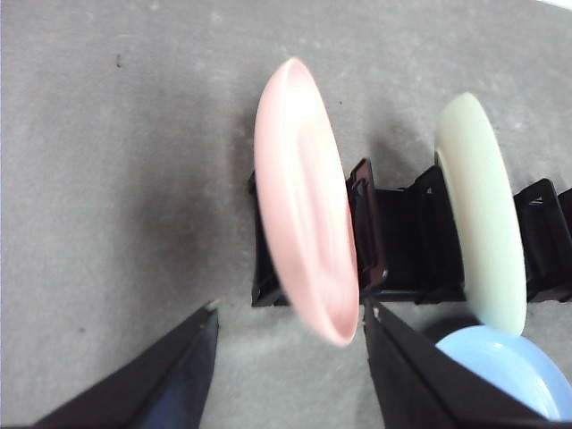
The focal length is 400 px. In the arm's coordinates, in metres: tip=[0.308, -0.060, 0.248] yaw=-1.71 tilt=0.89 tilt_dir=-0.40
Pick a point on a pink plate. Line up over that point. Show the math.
Pink plate: pixel (310, 210)
Where the gripper would land: (207, 386)
Gap right in the image: about 0.061 m
Gap up in the image: about 0.125 m
Image right, in the arm's axes = (cos(yaw), sin(yaw)) = (cos(-1.71), sin(-1.71)) = (-0.139, -0.990)
Image up, in the arm's axes = (-sin(yaw), cos(yaw)) = (0.990, -0.139)
Move = gap right * image right + gap up * image up = 0.061 * (-0.139, -0.990) + 0.125 * (0.990, -0.139) = (0.115, -0.078) m
New position = tip + move = (0.308, -0.060) + (0.115, -0.078) = (0.423, -0.138) m
Length of the move = sqrt(0.115^2 + (-0.078)^2) = 0.139 m
Lined up before moving (within 0.02 m)? 0.139 >= 0.02, so no
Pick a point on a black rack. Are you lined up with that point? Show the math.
Black rack: pixel (407, 249)
Where the gripper would land: (207, 386)
Gap right in the image: about 0.183 m
Gap up in the image: about 0.128 m
Image right, in the arm's axes = (cos(yaw), sin(yaw)) = (cos(-1.71), sin(-1.71)) = (-0.139, -0.990)
Image up, in the arm's axes = (-sin(yaw), cos(yaw)) = (0.990, -0.139)
Move = gap right * image right + gap up * image up = 0.183 * (-0.139, -0.990) + 0.128 * (0.990, -0.139) = (0.101, -0.199) m
New position = tip + move = (0.308, -0.060) + (0.101, -0.199) = (0.409, -0.259) m
Length of the move = sqrt(0.101^2 + (-0.199)^2) = 0.223 m
Lined up (within 0.02 m)? 0.223 >= 0.02, so no
